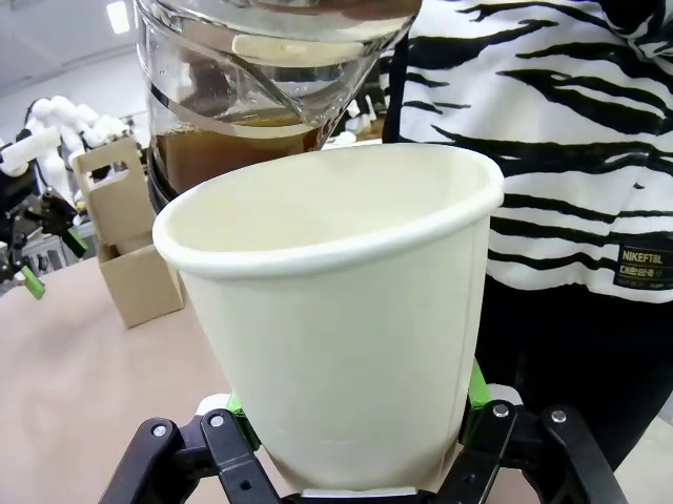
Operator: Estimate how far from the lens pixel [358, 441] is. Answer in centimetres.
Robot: 8.0
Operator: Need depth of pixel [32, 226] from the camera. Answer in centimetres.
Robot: 35.4
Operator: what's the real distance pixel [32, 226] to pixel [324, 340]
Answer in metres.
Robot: 0.468
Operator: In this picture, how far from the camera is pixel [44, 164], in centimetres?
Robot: 156.2
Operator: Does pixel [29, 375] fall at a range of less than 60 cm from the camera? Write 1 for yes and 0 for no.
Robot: 1
